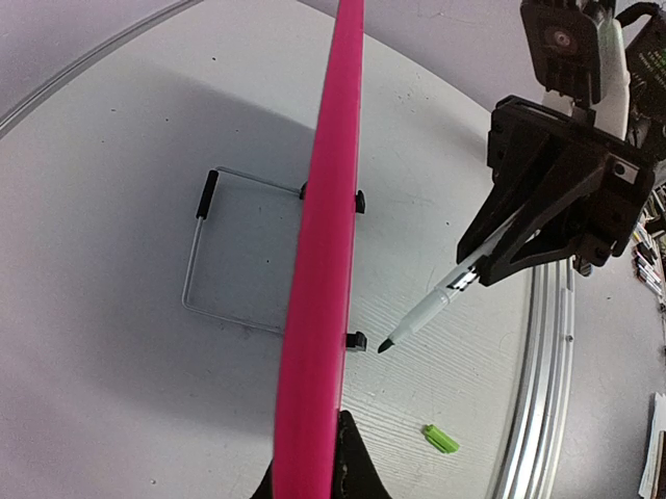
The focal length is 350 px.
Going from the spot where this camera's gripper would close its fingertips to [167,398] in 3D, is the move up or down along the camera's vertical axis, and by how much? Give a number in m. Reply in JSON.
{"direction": "down", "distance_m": 0.077}

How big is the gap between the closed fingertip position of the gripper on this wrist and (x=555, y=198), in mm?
130

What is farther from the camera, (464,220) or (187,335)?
(464,220)

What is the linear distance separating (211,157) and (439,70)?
0.532m

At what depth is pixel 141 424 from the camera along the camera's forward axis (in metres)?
0.236

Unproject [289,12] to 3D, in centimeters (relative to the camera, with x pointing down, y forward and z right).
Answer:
(-44.1, 58.0, -6.5)

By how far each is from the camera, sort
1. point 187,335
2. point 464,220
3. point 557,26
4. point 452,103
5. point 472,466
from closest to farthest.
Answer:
point 557,26
point 187,335
point 472,466
point 464,220
point 452,103

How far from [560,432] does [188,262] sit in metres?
0.493

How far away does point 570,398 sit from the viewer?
37.5 cm

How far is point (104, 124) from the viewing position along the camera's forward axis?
347 mm

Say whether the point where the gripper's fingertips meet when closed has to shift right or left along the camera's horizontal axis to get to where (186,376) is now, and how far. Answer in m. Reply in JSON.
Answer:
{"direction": "left", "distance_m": 0.116}

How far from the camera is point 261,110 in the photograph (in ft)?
1.417

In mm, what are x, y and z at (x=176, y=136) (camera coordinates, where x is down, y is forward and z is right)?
(-122, 372, -170)

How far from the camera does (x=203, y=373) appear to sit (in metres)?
0.274

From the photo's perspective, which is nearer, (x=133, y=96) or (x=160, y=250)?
(x=160, y=250)

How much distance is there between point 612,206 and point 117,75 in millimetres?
535

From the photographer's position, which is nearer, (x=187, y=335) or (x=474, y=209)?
(x=187, y=335)

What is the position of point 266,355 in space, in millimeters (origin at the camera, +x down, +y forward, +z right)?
(99, 300, -50)

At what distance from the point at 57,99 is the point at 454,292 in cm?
48.8

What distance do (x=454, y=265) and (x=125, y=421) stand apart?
39.1 cm

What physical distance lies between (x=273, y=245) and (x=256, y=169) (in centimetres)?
9.5

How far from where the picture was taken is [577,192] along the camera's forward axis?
0.433ft

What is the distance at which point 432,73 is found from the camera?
0.664m

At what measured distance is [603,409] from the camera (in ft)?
1.275

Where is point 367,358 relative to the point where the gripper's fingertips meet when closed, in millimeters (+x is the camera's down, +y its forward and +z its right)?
(60, 235, 42)

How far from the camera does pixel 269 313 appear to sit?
318mm

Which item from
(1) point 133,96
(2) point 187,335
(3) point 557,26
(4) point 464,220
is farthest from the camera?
(4) point 464,220
